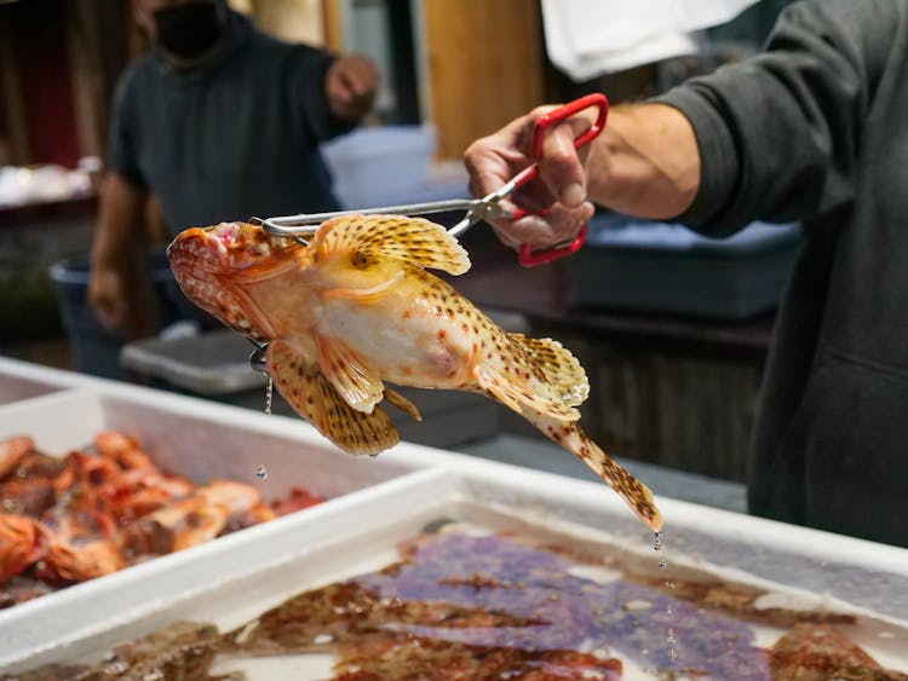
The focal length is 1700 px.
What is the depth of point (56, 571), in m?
1.437
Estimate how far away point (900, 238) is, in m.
1.421
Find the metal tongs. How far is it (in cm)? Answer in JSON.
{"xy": [465, 205], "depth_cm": 118.6}
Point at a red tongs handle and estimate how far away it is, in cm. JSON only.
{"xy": [533, 169], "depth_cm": 122.2}
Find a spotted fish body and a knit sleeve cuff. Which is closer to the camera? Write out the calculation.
Spotted fish body: at (383, 332), depth ≈ 106.9 cm
Knit sleeve cuff: at (708, 153), depth ≈ 138.9 cm
Depths: 106.9 < 138.9
Closer to the camera: spotted fish body
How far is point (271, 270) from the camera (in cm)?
106.0
